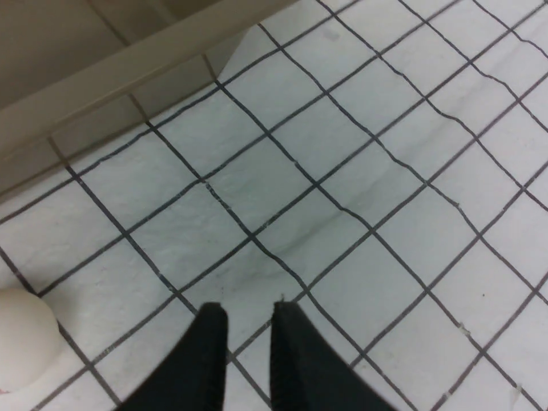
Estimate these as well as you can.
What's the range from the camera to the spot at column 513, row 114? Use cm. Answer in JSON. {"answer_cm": 33.7}
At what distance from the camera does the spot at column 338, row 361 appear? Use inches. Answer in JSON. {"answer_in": 3.6}
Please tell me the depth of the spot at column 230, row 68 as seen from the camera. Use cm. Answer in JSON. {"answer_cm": 30.6}
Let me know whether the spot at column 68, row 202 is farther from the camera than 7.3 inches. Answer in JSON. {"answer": true}
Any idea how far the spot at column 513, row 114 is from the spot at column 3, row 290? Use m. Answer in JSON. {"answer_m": 0.307}
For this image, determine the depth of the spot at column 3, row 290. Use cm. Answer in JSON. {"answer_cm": 20.7}
